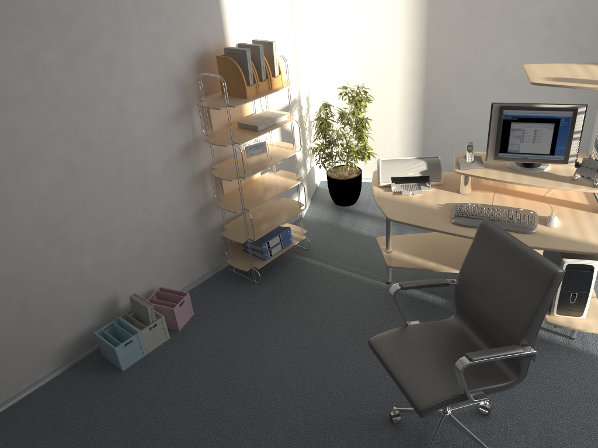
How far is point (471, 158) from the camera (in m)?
3.275
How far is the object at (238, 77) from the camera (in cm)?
342.7
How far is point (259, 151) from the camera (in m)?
3.682
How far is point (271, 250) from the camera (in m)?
4.081
